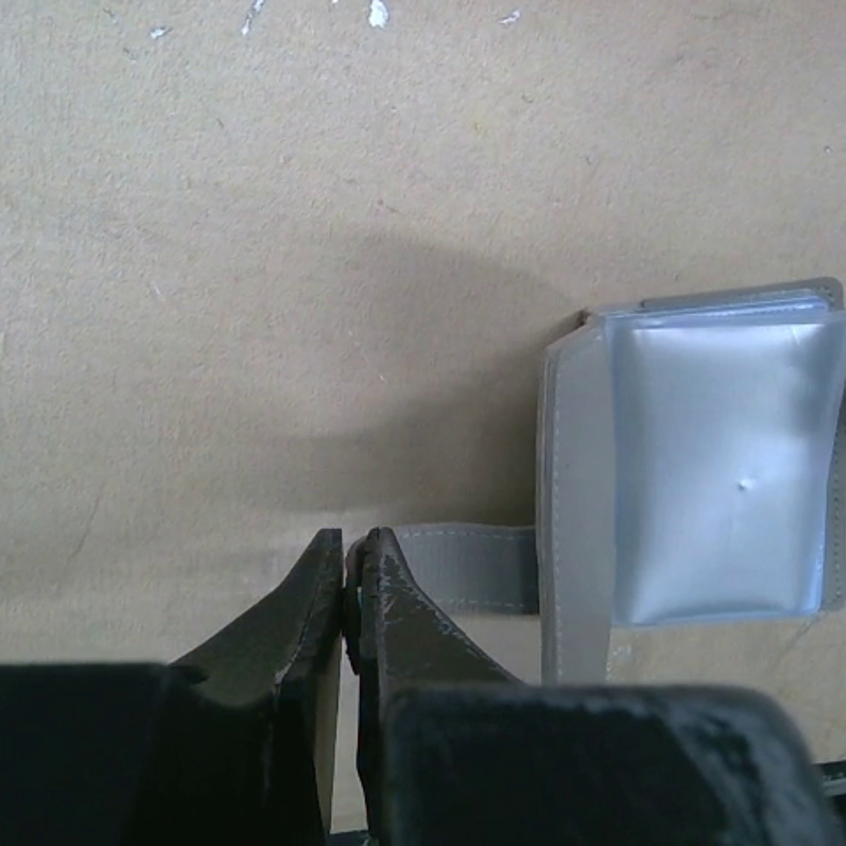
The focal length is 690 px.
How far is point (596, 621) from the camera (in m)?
0.184
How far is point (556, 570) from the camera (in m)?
0.172
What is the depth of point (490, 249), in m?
0.189
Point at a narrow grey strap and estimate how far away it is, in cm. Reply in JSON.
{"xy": [474, 568], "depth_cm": 19.6}
